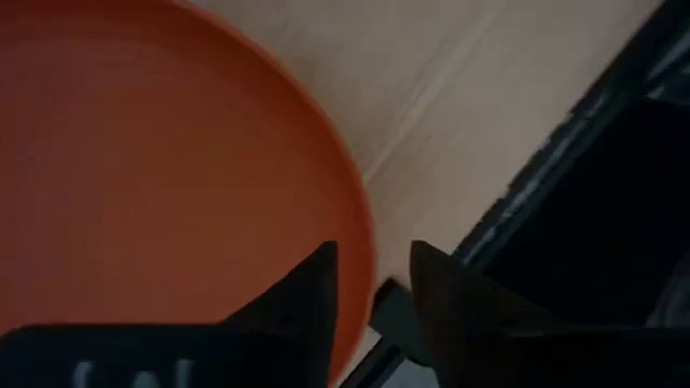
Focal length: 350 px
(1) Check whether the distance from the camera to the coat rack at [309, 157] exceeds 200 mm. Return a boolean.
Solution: The camera can't see the coat rack from here.
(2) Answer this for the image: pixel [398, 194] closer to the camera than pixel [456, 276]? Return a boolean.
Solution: false
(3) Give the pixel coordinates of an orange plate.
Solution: [162, 162]
